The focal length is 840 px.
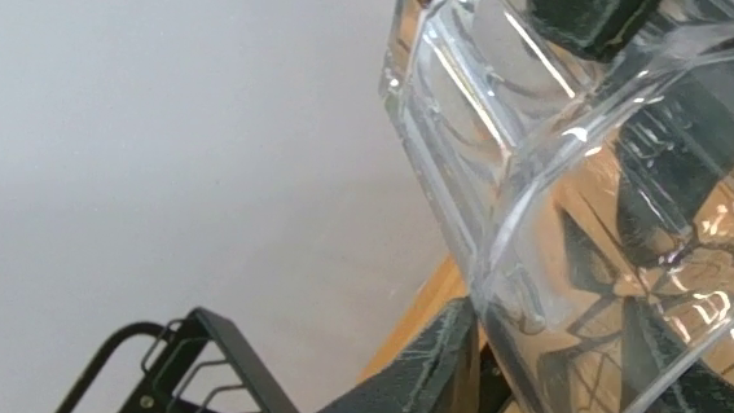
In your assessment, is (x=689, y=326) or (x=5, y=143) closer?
(x=689, y=326)

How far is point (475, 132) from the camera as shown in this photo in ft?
0.440

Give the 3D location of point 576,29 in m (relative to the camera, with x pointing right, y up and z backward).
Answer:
(0.029, 0.025, -0.114)

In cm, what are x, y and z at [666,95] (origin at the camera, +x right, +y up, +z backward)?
(4.3, 1.6, -11.6)

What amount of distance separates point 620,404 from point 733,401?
0.020m

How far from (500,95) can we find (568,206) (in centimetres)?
2.4

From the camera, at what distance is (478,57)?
13.6cm

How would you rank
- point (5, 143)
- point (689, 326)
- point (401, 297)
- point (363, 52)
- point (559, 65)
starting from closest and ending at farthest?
point (689, 326) < point (559, 65) < point (5, 143) < point (363, 52) < point (401, 297)

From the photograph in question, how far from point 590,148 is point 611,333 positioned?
2.7 centimetres

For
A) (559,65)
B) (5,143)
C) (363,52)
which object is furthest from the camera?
(363,52)

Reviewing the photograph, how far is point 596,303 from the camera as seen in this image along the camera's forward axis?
112 millimetres

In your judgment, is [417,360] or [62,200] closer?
[417,360]

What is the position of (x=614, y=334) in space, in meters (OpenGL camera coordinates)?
(0.033, -0.017, -0.110)

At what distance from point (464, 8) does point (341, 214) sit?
0.519m

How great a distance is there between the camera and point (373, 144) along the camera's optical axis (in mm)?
648

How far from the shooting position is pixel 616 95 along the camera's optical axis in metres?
0.119

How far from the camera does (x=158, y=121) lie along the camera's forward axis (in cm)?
57.9

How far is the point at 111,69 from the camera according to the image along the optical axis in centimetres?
55.8

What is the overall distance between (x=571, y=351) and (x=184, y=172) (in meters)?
0.507

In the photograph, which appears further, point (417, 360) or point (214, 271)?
point (214, 271)

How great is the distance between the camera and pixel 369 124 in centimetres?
64.2

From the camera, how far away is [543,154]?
0.401ft

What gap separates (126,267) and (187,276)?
0.041 metres
